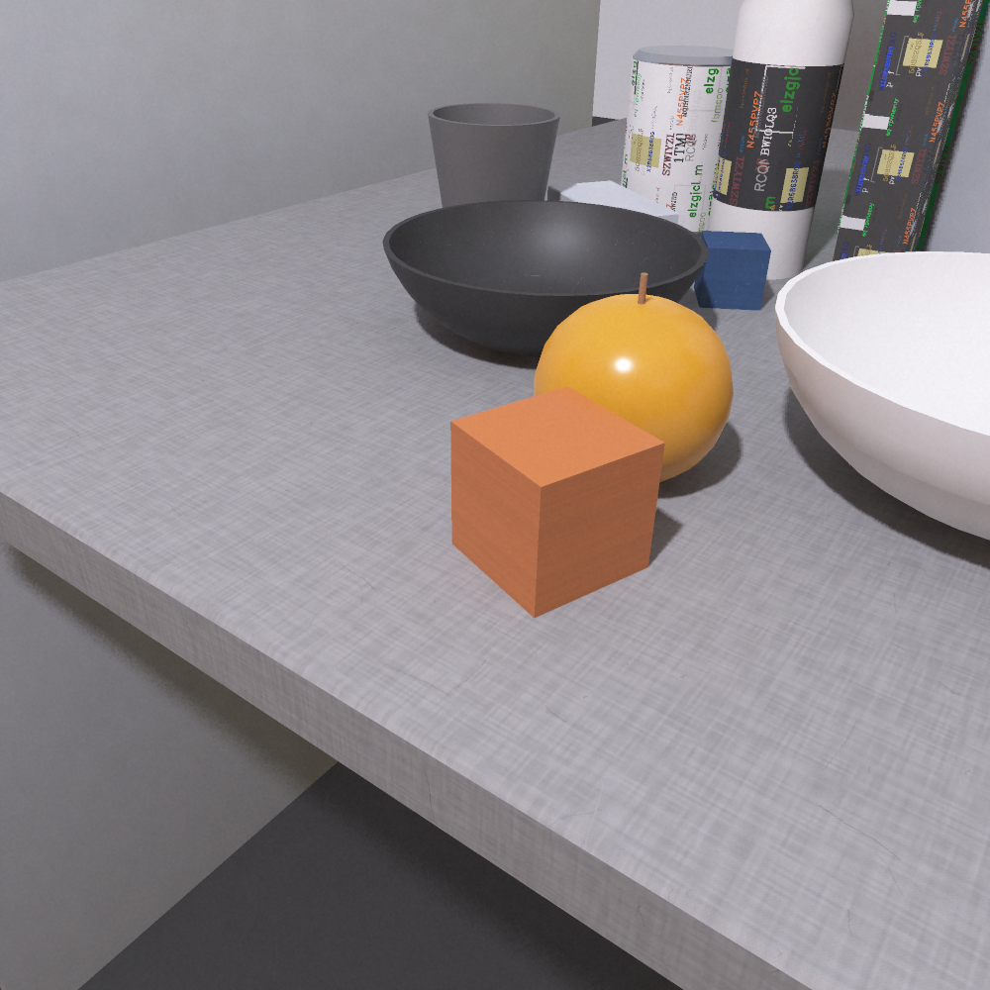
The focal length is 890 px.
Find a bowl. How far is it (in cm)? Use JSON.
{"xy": [535, 264], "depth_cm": 49.5}
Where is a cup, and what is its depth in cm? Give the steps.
Pixel: (492, 151)
Endpoints: (435, 157), (553, 147)
Size in pixels = √((553 − 435)² + (157 − 147)²) = 118 px
Physical size ≈ 6.9 cm
Distance from the camera = focal length × physical size ÷ size in pixels = 890 × 6.9 ÷ 118 = 52.0 cm
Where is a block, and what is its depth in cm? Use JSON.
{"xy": [553, 496], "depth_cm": 24.4}
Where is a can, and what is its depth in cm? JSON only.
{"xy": [676, 128], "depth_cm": 56.1}
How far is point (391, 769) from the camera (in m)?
0.236
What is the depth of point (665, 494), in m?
0.323
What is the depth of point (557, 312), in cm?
37.3
